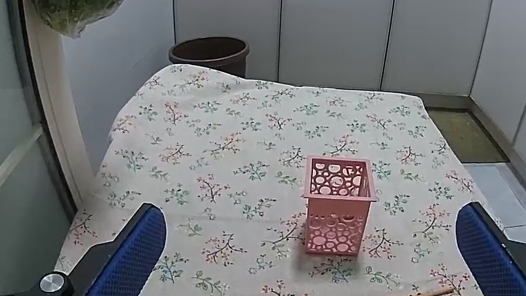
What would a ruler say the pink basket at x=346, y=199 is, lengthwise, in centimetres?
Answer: 11.9 cm
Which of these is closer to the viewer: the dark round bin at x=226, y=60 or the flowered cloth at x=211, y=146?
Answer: The flowered cloth
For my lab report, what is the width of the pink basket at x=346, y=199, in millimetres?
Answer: 67 mm
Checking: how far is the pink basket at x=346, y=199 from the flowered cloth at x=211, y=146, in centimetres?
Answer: 30.6 cm
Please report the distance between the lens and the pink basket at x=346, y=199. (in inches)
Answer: 14.5 in
